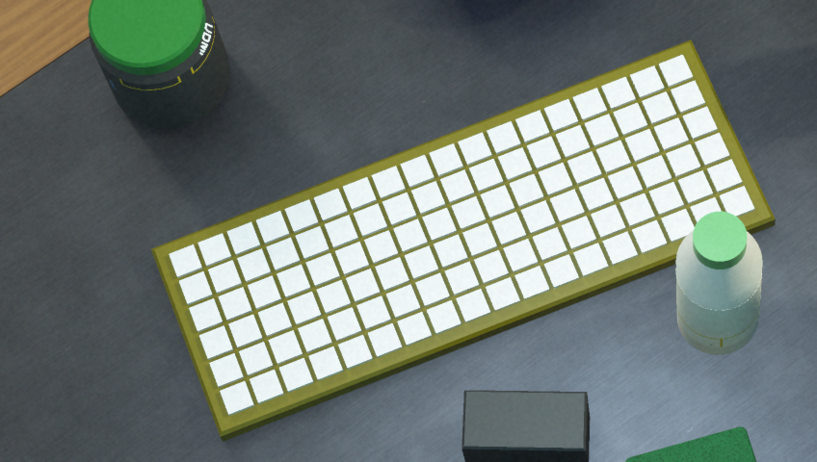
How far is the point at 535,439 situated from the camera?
62.61 inches

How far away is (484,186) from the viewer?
5.535 ft

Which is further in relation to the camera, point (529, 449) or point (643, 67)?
point (643, 67)

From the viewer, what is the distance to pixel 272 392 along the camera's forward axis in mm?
1652

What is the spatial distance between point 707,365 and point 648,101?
0.555 feet

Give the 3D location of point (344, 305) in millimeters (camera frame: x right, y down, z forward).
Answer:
(-39, 45, 1668)

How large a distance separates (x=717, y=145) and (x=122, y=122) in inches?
14.70

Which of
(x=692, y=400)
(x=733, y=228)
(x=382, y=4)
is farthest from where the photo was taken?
(x=382, y=4)

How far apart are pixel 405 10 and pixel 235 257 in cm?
19.9

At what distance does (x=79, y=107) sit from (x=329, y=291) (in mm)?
213

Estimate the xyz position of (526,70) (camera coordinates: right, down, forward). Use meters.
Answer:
(0.074, -0.100, 1.731)

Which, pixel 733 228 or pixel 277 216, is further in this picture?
pixel 277 216

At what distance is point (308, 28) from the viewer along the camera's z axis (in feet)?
5.762

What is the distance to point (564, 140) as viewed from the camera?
1.693 metres

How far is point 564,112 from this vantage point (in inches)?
66.93

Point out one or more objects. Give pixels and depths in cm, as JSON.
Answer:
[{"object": "jar", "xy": [160, 59], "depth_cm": 165.3}, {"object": "bottle", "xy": [719, 285], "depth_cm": 155.6}]

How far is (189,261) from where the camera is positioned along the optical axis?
5.537 ft

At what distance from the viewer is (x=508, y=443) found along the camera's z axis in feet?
5.220
